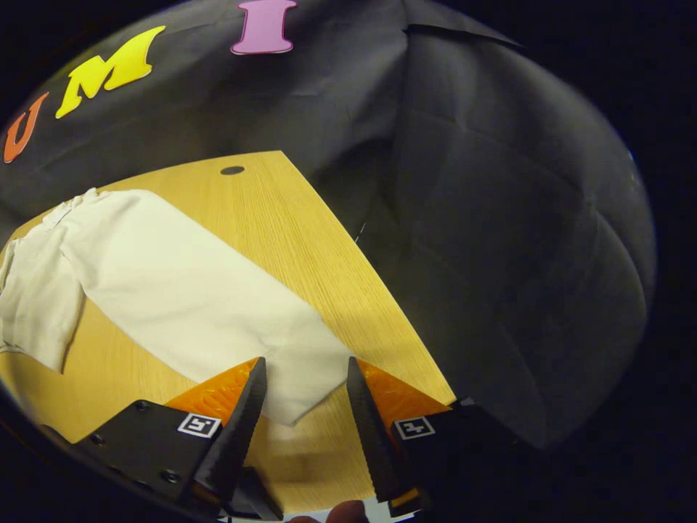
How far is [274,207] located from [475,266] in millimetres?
462

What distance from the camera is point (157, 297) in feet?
0.545

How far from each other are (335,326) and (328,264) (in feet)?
0.263

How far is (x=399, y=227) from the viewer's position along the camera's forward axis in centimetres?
71.6

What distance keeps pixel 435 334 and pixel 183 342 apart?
2.179 feet

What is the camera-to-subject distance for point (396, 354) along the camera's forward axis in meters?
0.178

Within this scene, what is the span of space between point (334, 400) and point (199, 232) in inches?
10.22

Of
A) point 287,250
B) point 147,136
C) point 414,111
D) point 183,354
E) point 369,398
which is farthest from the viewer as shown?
point 414,111

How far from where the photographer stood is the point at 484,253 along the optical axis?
474 mm

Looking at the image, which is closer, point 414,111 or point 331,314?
point 331,314

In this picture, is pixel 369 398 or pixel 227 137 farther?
pixel 227 137

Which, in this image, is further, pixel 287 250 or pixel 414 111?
pixel 414 111

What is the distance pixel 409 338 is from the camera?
19.0 centimetres

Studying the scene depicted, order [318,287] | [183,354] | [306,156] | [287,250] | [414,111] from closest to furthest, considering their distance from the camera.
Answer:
[183,354], [318,287], [287,250], [414,111], [306,156]

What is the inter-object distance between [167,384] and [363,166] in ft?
2.576

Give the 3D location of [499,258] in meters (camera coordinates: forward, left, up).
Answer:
(0.445, -0.341, 0.009)

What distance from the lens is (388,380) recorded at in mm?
112

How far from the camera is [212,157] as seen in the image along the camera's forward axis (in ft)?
1.664

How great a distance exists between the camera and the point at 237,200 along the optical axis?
0.321 metres

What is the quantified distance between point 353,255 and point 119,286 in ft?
0.888

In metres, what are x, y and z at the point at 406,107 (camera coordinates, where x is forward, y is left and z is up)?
(0.530, -0.195, 0.509)

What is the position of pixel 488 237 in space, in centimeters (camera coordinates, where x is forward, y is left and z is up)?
(45.8, -31.9, 6.3)

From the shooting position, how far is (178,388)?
116 millimetres
